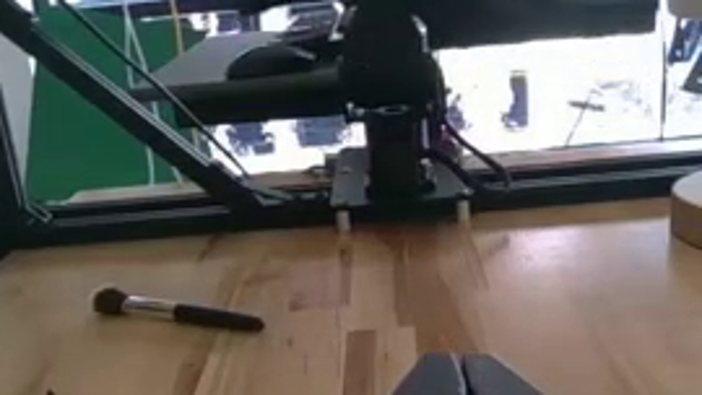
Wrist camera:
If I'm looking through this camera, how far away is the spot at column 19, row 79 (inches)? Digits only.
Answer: 31.6
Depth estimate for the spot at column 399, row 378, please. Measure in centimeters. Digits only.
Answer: 48.7
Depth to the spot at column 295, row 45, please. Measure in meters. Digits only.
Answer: 1.334
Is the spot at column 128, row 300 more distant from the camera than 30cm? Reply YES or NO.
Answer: YES.
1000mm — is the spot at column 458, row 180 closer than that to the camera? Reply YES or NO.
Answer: YES.
